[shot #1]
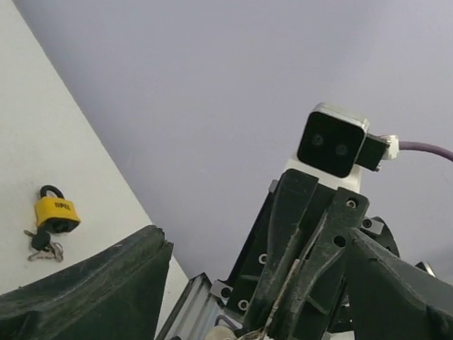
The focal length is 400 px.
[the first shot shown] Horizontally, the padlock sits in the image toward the left.
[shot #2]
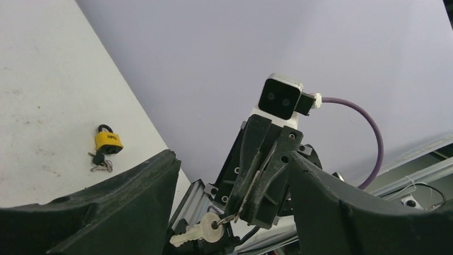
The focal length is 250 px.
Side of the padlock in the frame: left.
